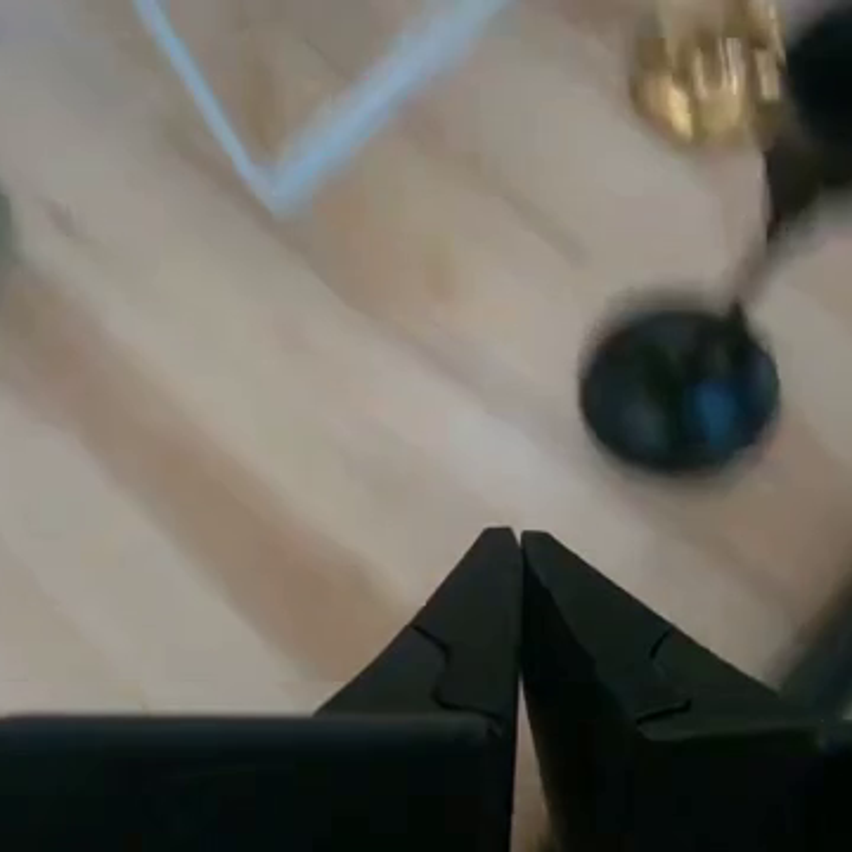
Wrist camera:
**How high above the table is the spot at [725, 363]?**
0.7 inches

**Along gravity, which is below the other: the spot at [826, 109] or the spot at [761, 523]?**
the spot at [761, 523]

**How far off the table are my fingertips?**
6.4 inches

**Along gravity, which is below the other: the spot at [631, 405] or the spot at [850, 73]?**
the spot at [631, 405]

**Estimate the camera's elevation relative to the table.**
10.8 inches

